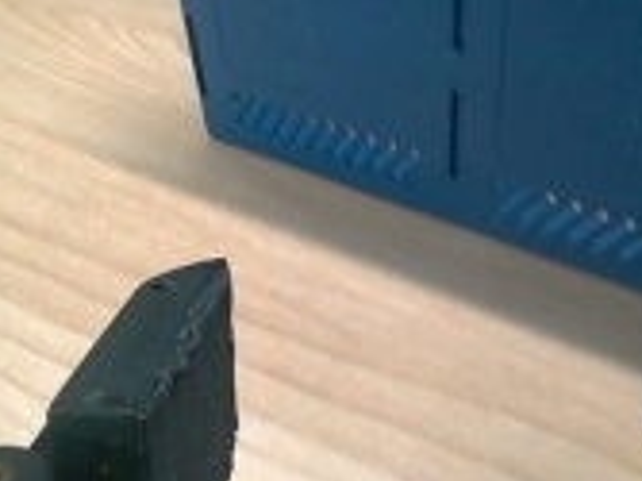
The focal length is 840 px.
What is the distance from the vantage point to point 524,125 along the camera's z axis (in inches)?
7.28

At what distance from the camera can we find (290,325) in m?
0.196

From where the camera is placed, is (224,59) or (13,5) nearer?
(224,59)

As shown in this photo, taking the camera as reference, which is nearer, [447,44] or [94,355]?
[94,355]

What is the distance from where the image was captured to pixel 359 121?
0.705 ft

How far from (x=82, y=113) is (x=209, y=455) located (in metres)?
0.208

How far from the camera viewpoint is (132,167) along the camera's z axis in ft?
0.818

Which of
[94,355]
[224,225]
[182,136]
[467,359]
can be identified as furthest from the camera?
[182,136]

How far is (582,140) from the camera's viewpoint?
7.02 inches

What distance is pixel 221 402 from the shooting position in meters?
0.091

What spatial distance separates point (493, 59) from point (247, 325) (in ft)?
0.269

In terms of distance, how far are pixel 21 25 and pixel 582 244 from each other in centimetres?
23.3

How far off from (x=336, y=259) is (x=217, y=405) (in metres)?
0.124

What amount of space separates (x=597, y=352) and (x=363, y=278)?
5.8 centimetres

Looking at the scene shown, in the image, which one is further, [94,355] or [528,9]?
[528,9]

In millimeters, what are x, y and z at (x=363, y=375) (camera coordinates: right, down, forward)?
(10, 30, 182)

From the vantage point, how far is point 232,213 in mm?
229

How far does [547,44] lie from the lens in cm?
17.0

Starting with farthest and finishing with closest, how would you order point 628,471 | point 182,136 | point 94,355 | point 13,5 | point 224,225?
1. point 13,5
2. point 182,136
3. point 224,225
4. point 628,471
5. point 94,355

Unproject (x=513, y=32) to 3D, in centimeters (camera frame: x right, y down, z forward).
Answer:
(4.0, -4.3, 17.3)

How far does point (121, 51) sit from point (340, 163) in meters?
0.116

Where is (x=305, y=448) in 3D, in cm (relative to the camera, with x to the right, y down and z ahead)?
(-0.3, 4.3, 17.0)

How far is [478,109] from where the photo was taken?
19.0 centimetres
